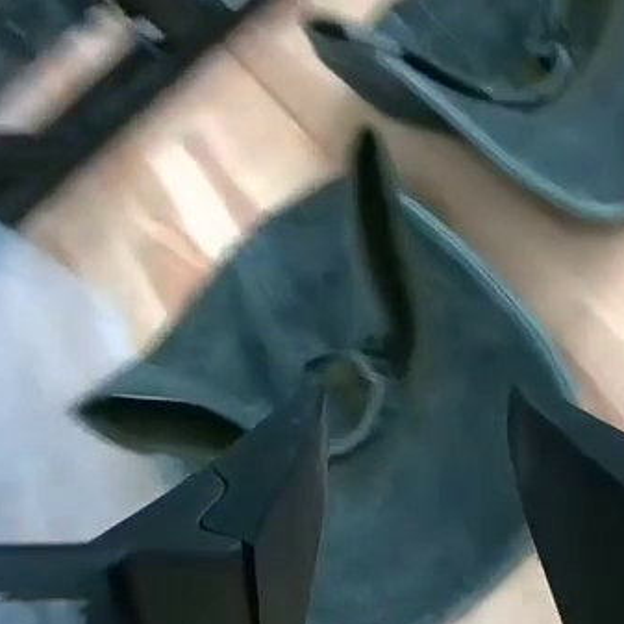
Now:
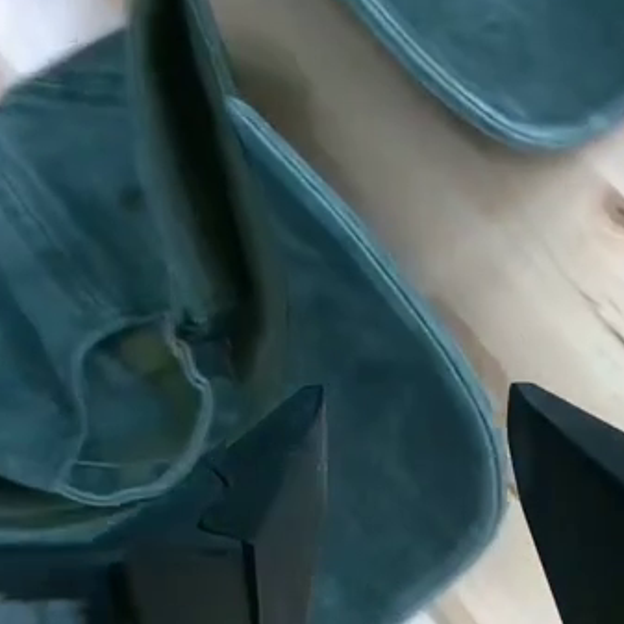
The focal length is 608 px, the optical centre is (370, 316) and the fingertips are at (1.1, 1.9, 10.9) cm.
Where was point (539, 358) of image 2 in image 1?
[618, 367]
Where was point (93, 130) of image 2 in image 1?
[312, 239]
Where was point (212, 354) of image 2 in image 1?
[383, 365]
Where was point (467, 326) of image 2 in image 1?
[564, 347]
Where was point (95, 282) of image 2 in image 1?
[307, 328]
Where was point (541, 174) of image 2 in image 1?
[612, 243]
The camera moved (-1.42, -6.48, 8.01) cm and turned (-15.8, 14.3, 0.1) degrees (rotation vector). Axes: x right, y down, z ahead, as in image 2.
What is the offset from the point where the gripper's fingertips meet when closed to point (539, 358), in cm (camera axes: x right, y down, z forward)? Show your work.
Same point in image 1: (618, 367)
Lens distortion: small
Corrected for the turn = (618, 367) rotated by (15.8, -14.3, -0.1) degrees = (456, 199)
Shift in y = 199 - 358 = -159 px
Pixels from centre = 199 - 316 = -117 px
Depth = (focal length · move down - pixels from centre · move ahead) / shift = (608 · (-6.48) - (-117) · 8.01) / (-159) = (-3939.84 - (-937.17)) / (-159) = -3002.67 / (-159) = 18.9 cm
Right of the camera = (x - centre x) · depth / focal length = (539 - 370) · 18.9 / 608 = 5.3 cm
Down from the camera = (y - centre y) · depth / focal length = (358 - 316) · 18.9 / 608 = 1.3 cm
From the fingertips = (right, down, depth) - fingertips = (5.3, 1.3, 18.9) - (1.1, 1.9, 10.9) = (4.2, -0.6, 8.0) cm
Would the fingertips close on that exact spot? no
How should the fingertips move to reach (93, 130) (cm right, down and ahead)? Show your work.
Same point in image 1: (312, 239)
Lens distortion: small
Corrected for the turn = (312, 239) rotated by (15.8, -14.3, -0.1) degrees = (139, 46)
Shift in y = 46 - 130 = -84 px
Pixels from centre = 46 - 316 = -270 px
Depth = (focal length · move down - pixels from centre · move ahead) / shift = (608 · (-6.48) - (-270) · 8.01) / (-84) = (-3939.84 - (-2162.7)) / (-84) = -1777.14 / (-84) = 21.2 cm
Right of the camera = (x - centre x) · depth / focal length = (93 - 370) · 21.2 / 608 = -9.7 cm
Down from the camera = (y - centre y) · depth / focal length = (130 - 316) · 21.2 / 608 = -6.5 cm
From the fingertips = (right, down, depth) - fingertips = (-9.7, -6.5, 21.2) - (1.1, 1.9, 10.9) = (-10.8, -8.4, 10.3) cm
Would the fingertips close on that exact spot? no
